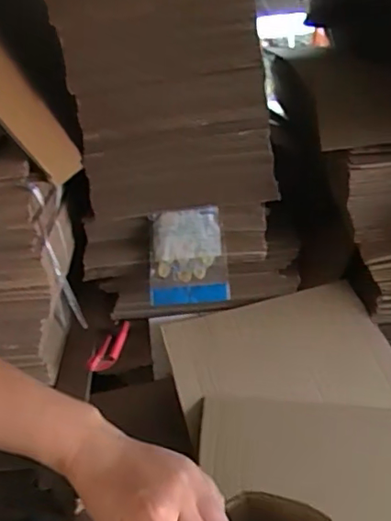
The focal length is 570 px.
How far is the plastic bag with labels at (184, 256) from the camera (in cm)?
104.1
